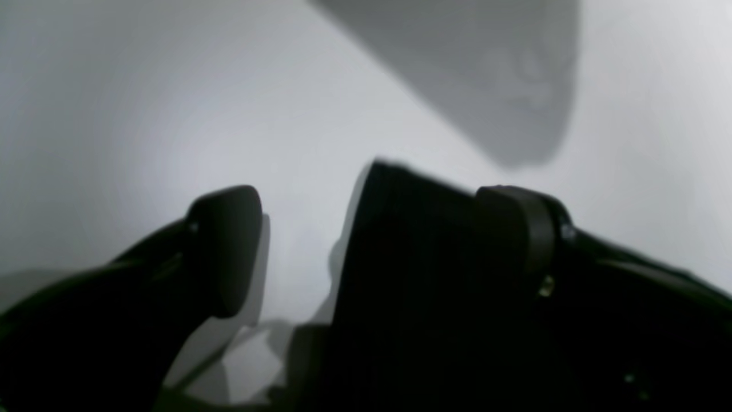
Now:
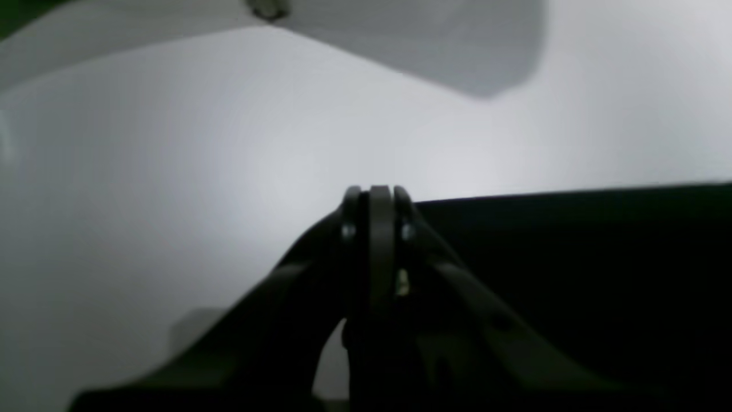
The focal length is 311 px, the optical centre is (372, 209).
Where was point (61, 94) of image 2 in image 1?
out of view
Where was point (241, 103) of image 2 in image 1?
[218, 72]
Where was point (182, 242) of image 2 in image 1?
[48, 254]
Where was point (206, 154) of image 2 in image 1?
[139, 127]
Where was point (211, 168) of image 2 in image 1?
[141, 149]
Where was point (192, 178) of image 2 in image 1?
[102, 155]
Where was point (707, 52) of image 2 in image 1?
[690, 194]
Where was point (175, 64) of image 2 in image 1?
out of view
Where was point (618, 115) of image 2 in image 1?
[620, 231]
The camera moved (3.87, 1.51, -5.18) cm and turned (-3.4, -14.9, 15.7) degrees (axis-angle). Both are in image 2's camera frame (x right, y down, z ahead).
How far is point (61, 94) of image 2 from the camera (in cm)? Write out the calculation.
Match in image 1: out of view, so can't triangulate
Estimated depth ≈ 20.2 cm
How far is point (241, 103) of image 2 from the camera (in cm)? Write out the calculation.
Match in image 1: (218, 72)
Lens distortion: small
Without the rotation = (218, 72) rotated by (3.4, 14.9, -15.7) degrees = (276, 98)
Disparity in x = 276 - 241 = 35 px
Pixels from centre = 276 - 372 = -96 px
Depth = (focal length * move right - pixels from centre * move ahead) / disparity = (311 * 3.87 - (-96) * (-5.18)) / 35 = (1203.57 - 497.28) / 35 = 706.29 / 35 = 20.2 cm
